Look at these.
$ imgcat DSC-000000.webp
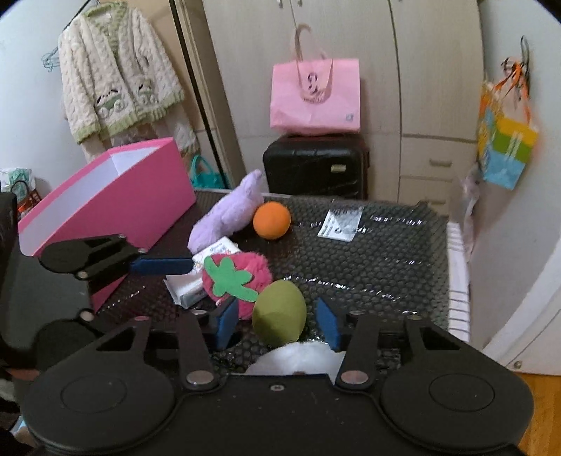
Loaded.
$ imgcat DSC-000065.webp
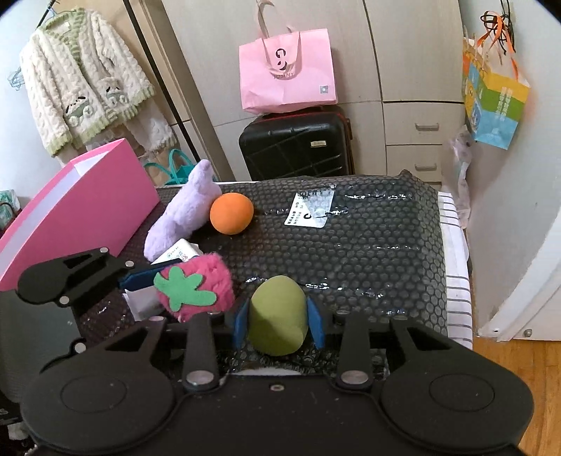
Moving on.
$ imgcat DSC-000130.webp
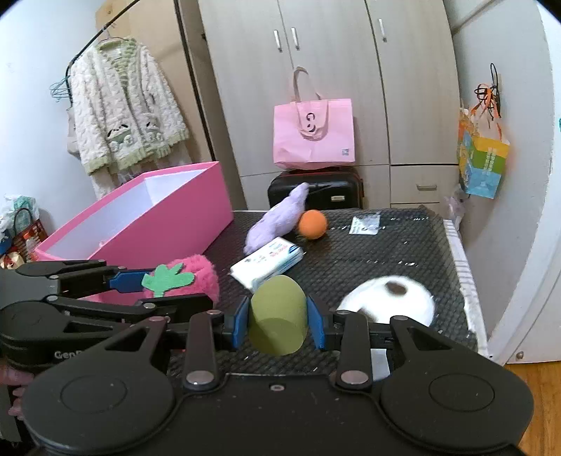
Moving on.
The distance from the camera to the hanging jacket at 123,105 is 889 millimetres.
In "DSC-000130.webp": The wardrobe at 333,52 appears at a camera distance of 816 millimetres.
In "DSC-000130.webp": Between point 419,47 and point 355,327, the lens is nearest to point 355,327.
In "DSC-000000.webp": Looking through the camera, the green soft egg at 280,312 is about 174 millimetres away.
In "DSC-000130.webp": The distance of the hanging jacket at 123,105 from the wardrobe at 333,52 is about 914 millimetres.
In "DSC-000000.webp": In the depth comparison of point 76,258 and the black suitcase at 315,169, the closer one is point 76,258.
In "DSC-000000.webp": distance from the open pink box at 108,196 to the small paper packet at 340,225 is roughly 268 millimetres
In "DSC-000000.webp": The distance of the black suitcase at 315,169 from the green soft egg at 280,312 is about 739 millimetres.
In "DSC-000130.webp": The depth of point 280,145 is 971 millimetres.
